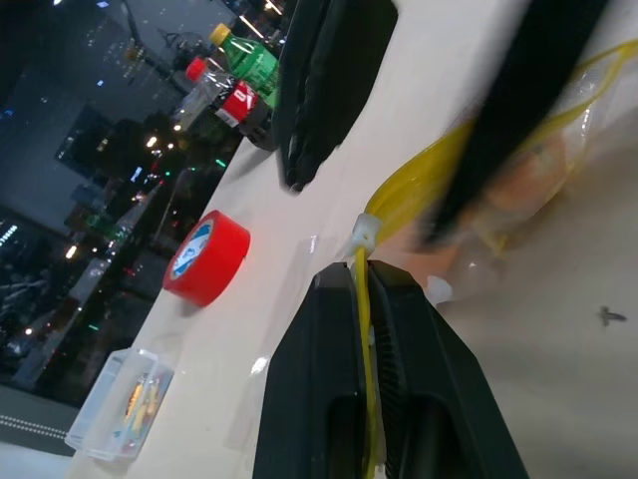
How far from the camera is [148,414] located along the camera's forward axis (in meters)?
0.393

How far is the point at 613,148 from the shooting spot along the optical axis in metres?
0.174

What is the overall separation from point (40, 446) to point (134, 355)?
417 millimetres

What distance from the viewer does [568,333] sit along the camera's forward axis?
0.149m

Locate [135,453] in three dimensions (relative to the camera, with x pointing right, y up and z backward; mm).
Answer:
(-177, -195, -376)

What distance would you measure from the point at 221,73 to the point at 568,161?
469 millimetres

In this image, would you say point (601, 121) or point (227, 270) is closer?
point (601, 121)

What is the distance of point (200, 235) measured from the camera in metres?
0.483

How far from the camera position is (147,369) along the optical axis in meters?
0.421

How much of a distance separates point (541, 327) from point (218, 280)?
340 millimetres

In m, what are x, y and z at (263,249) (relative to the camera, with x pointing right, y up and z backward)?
(-0.060, -0.001, -0.421)

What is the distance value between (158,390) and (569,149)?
40.7cm

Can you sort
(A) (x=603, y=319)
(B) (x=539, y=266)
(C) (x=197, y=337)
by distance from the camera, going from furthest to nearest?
(C) (x=197, y=337)
(B) (x=539, y=266)
(A) (x=603, y=319)

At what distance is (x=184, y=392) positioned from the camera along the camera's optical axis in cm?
37.6

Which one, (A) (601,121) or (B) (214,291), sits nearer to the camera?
(A) (601,121)

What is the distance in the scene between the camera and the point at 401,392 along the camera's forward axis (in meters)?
0.061

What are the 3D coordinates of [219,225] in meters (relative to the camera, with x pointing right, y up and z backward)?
(-0.113, 0.027, -0.444)

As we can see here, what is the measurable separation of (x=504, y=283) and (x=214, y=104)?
1.545 ft

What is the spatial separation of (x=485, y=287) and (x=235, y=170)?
23.20 inches

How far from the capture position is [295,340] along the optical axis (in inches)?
2.78

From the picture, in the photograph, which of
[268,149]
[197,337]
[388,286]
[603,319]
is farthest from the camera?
[268,149]

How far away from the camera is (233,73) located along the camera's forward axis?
56.4cm
